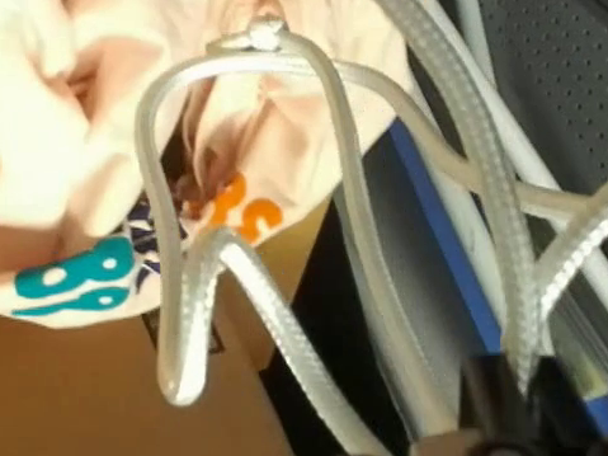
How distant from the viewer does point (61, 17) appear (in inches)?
14.76

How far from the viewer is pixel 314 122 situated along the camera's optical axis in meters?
0.472

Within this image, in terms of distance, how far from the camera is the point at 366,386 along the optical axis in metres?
0.949

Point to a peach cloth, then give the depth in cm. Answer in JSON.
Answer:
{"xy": [0, 95], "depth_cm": 38.0}

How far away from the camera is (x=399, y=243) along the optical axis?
1415 millimetres

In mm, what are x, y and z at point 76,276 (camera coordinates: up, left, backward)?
(-21, 99, -411)

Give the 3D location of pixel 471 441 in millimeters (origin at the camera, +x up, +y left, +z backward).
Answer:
(-31, -24, -132)

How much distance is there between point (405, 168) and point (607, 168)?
0.337 metres

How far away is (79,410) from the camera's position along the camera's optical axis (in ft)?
1.638

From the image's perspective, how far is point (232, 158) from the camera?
48.1 cm

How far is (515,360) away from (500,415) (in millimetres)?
21

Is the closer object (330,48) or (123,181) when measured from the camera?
(123,181)

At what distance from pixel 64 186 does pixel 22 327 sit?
0.147 metres

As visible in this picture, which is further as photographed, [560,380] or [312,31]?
[312,31]

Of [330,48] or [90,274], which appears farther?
[330,48]

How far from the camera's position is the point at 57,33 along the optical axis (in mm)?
377

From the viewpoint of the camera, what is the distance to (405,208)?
140.2 centimetres

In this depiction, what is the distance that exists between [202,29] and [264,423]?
21.6 cm
